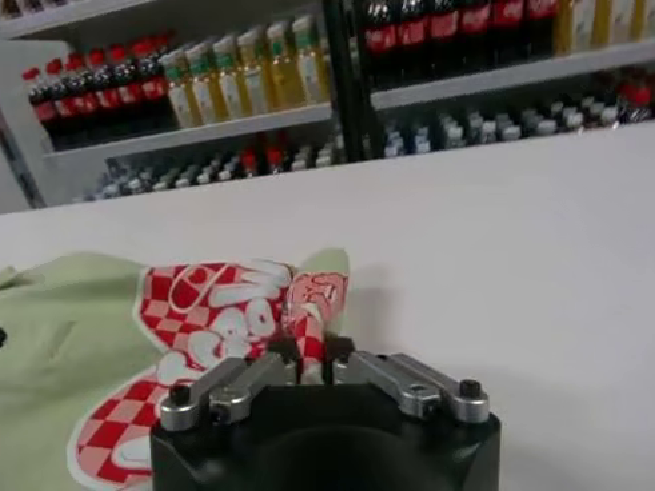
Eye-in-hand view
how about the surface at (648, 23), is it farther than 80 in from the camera No
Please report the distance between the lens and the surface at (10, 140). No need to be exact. 46 in
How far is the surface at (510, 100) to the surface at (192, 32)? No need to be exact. 37 in
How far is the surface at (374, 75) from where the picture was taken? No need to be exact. 41 in
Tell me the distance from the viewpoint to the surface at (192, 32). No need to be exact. 53 in
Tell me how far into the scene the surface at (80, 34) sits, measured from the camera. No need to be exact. 55 in
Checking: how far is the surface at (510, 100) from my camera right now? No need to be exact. 45 in
